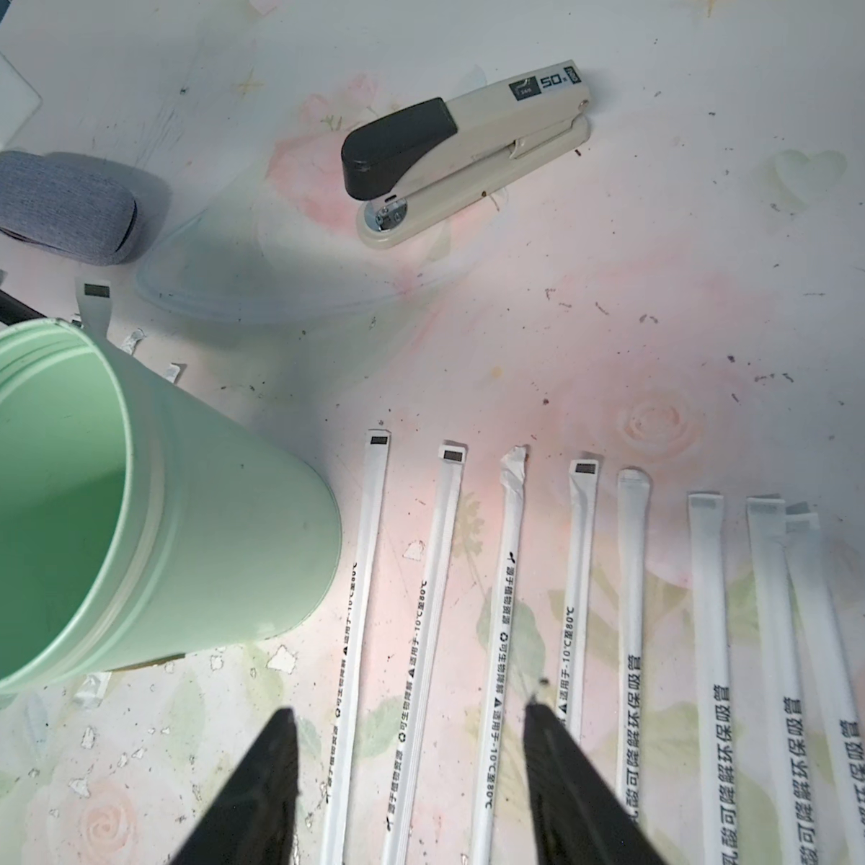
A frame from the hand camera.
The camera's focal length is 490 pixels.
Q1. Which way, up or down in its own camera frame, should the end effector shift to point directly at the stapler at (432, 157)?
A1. up

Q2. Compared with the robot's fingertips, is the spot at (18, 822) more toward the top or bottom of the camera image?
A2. Bottom

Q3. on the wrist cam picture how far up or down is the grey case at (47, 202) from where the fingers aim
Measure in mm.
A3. up by 80

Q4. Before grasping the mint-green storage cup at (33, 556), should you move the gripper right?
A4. No

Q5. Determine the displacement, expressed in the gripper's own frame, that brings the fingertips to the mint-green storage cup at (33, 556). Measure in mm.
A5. left by 160, then down by 45, then forward by 105

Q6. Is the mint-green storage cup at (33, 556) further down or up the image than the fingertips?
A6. Up

